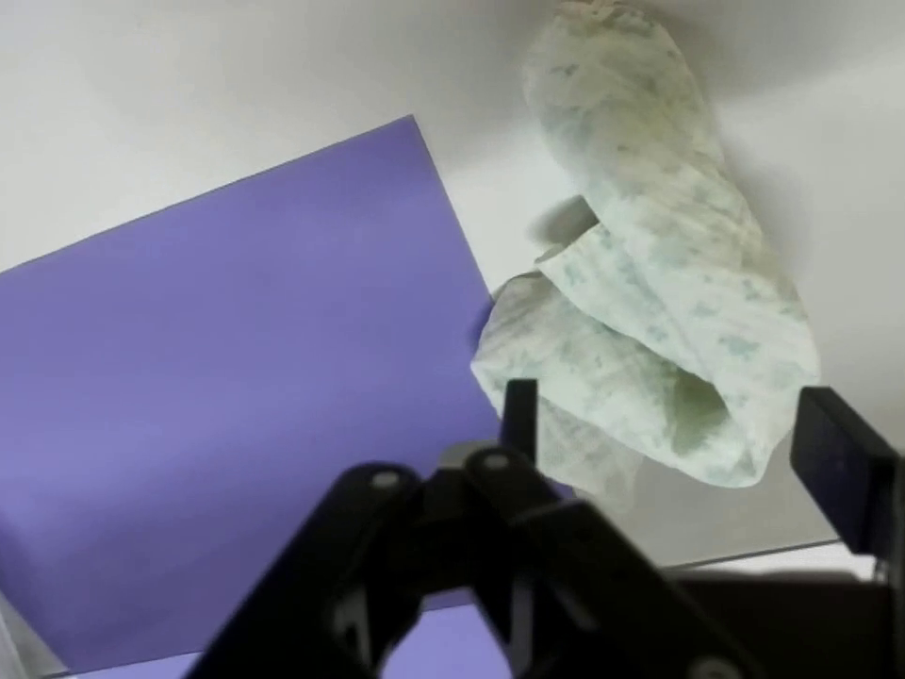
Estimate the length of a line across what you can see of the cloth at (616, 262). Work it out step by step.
Real size ≈ 12.8 cm
Edge pixels: (486, 325), (746, 201)
Size in pixels = √((746 − 486)² + (325 − 201)²) = 288 px
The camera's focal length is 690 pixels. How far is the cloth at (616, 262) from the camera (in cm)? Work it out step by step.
Depth = focal length × real size / size in pixels = 690 × 12.8 / 288 = 30.7 cm
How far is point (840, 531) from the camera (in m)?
0.141
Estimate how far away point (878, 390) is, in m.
0.393
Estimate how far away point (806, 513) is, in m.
0.408
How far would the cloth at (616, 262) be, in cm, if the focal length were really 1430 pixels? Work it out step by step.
Depth = focal length × real size / size in pixels = 1430 × 12.8 / 288 = 63.6 cm
